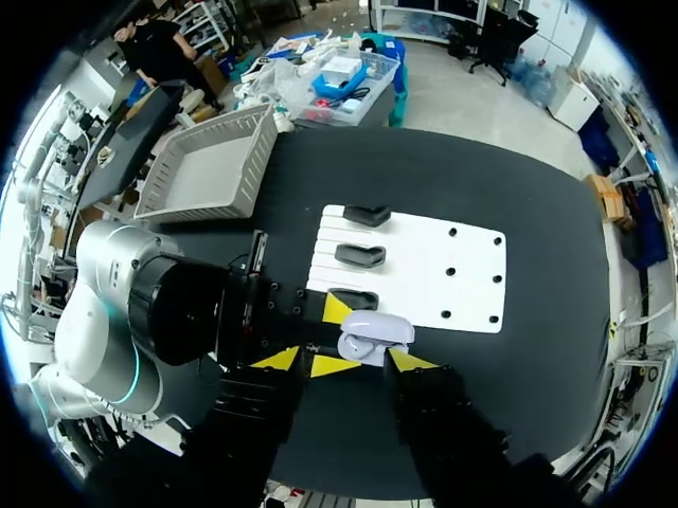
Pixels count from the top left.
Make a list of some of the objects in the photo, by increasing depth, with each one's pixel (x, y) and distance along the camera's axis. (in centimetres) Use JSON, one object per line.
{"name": "black plastic handle", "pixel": [354, 300], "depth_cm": 28.0}
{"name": "black plastic handle", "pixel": [355, 255], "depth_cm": 29.2}
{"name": "white board", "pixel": [436, 273], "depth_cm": 29.9}
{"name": "black plastic handle", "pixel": [373, 217], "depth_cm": 30.0}
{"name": "gray plastic basket", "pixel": [214, 168], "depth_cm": 42.1}
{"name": "blue plastic tray", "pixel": [319, 84], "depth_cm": 53.4}

